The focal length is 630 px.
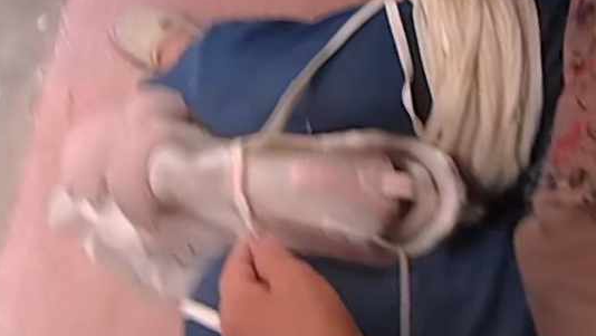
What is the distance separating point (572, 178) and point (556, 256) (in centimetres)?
4.7

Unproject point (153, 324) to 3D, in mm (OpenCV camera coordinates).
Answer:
(-200, 216, 976)

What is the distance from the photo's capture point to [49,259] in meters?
0.960

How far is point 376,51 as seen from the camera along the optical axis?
46.1 cm

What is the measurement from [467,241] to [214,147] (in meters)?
0.195

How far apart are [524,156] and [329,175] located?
143 mm

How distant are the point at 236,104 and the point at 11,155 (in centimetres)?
60.9

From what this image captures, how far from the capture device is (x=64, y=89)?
952mm

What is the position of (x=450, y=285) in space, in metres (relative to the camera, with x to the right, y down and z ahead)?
(0.107, 0.079, 0.444)

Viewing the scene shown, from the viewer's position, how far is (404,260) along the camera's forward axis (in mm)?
449

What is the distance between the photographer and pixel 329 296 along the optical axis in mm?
365

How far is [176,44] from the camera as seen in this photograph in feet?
2.736

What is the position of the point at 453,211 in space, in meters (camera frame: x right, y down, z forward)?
(0.113, 0.030, 0.453)

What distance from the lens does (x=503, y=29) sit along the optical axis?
429mm

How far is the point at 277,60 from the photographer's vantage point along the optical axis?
0.463m

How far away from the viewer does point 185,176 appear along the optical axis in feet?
1.444
